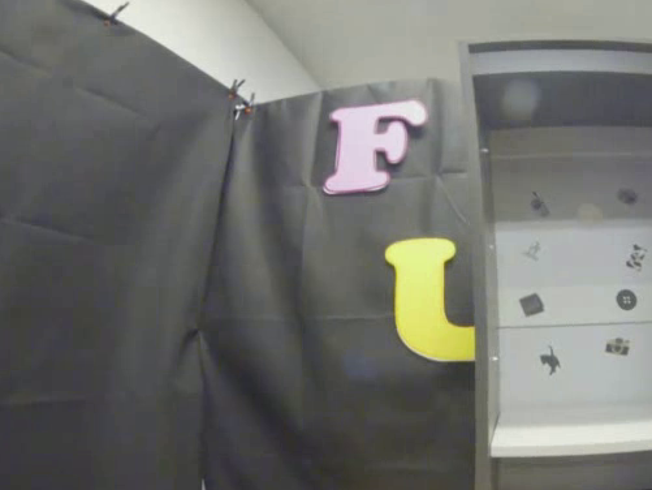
distance camera the spot at pixel (126,207)
About 93.9 centimeters

How far is the spot at pixel (324,379) from where the picture was taken?
About 89.7 centimeters

What is the Euclidean distance between the spot at pixel (126,207) and the spot at pixel (324,379)?
About 66.6 centimeters

